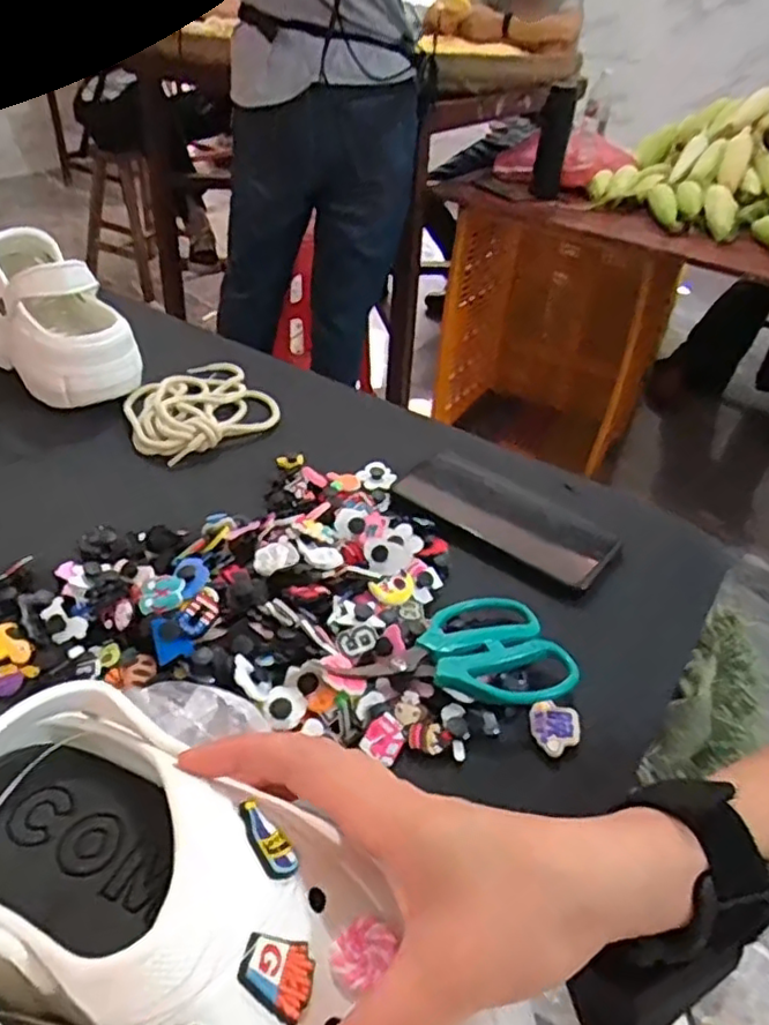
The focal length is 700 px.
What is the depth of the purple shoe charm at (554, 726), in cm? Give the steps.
Edge pixels: (554, 702), (554, 759)
Real size parallel to the image plane ≈ 3.1 cm
Size in pixels = 759 − 702 = 57 px
Depth = focal length × real size / size in pixels = 700 × 3.1 / 57 = 38.1 cm
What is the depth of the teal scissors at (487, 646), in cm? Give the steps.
Edge pixels: (417, 649), (564, 649)
Real size parallel to the image plane ≈ 8.5 cm
Size in pixels = 564 − 417 = 147 px
Depth = focal length × real size / size in pixels = 700 × 8.5 / 147 = 40.5 cm
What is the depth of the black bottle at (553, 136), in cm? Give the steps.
Edge pixels: (561, 87), (541, 200)
Real size parallel to the image plane ≈ 27.2 cm
Size in pixels = √((561 − 541)² + (200 − 87)²) = 115 px
Depth = focal length × real size / size in pixels = 700 × 27.2 / 115 = 165.6 cm
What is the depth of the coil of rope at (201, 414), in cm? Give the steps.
Edge pixels: (133, 448), (271, 397)
Real size parallel to the image plane ≈ 12.9 cm
Size in pixels = √((271 − 133)² + (448 − 397)²) = 147 px
Depth = focal length × real size / size in pixels = 700 × 12.9 / 147 = 61.4 cm
